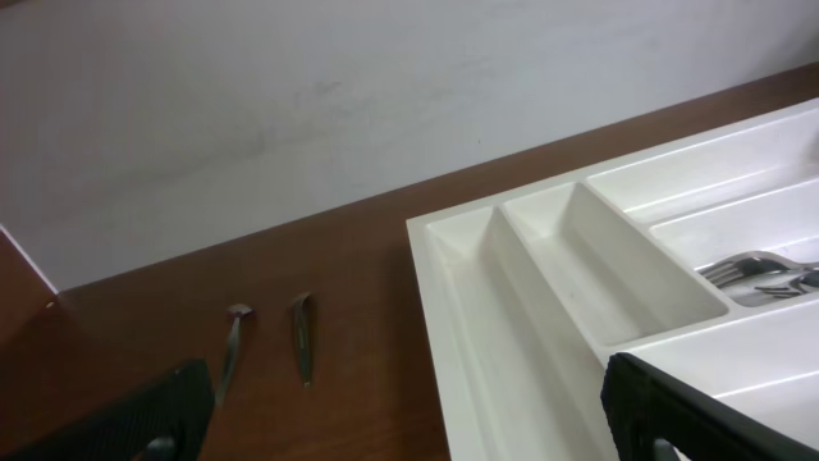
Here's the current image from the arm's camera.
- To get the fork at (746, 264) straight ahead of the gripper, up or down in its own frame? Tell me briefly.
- It's down in the gripper's frame.
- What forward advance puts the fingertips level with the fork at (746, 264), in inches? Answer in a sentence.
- In the pointing direction, the distance still to close between the jaws and the fork at (746, 264) is 7.9 inches.
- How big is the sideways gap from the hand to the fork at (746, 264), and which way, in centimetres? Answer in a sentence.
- The arm's lateral step to align the jaws with the fork at (746, 264) is 25.7 centimetres right.
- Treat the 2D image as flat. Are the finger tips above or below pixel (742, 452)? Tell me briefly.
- The finger tips appear above pixel (742, 452) in the 2D image.
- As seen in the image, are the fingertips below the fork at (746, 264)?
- Yes.
